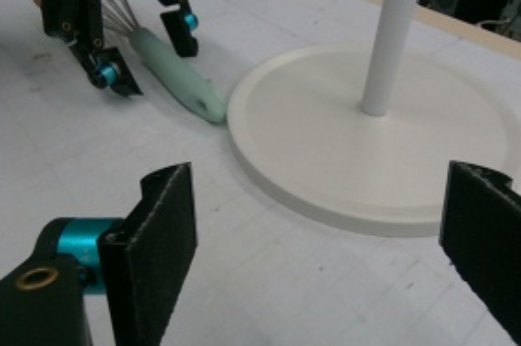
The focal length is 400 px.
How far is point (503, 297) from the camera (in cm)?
7.9
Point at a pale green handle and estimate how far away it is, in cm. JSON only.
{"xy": [190, 87], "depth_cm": 29.3}
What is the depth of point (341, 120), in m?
0.279
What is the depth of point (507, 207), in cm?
7.8
